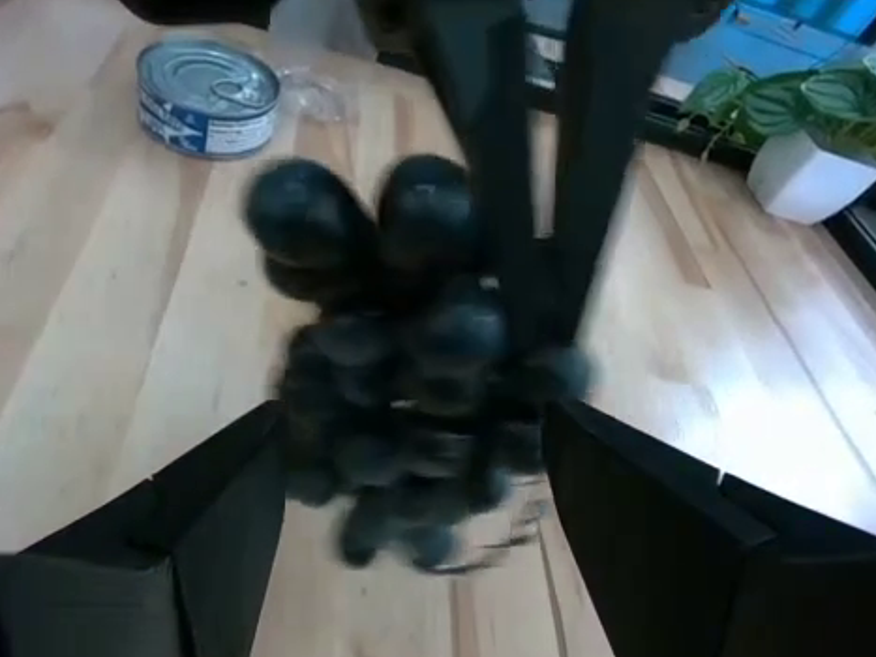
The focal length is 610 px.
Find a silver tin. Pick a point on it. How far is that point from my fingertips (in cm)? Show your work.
Where the fingertips would meet: pixel (431, 430), depth ≈ 10.9 cm
Silver tin: pixel (207, 85), depth ≈ 36.1 cm
Forward = object depth - fingertip depth = 36.1 - 10.9 = 25.2 cm
Right of the fingertips ≈ -10.8 cm
Down from the fingertips ≈ -16.1 cm
Total distance = √(forward² + right² + down²) = √(25.2² + (-10.8)² + (-16.1)²) = 31.8 cm
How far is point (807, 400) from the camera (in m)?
0.378
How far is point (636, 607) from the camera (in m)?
0.078
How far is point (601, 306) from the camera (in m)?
0.380
